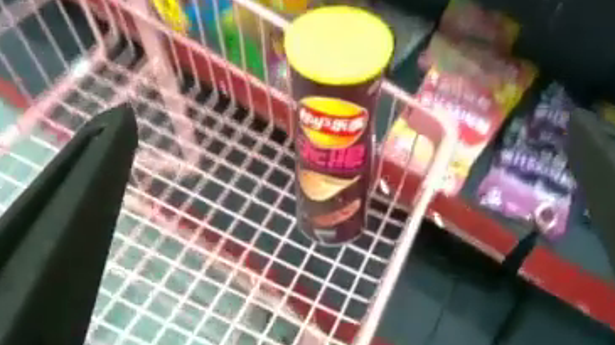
[request] Would you say the purple can at pixel (x=336, y=125) lies more than 82 cm from where the camera is? True or false?
[reply] false
[request] I wonder if point (x=403, y=164) is further away from the camera than point (x=582, y=74). True or false?
[reply] false
[request] What's the camera's distance to point (x=545, y=10)?
[reply] about 73.3 cm
[request] Judging from the image, how far is point (x=464, y=300) from the purple can at pixel (x=336, y=125)?
[reply] about 72.4 cm
[request] Based on this photo, what's the distance between point (x=457, y=7) and point (x=403, y=164)?
[reply] about 29.2 cm
[request] Give the depth of point (x=561, y=238) relative to the camera.
[reply] about 63.5 cm
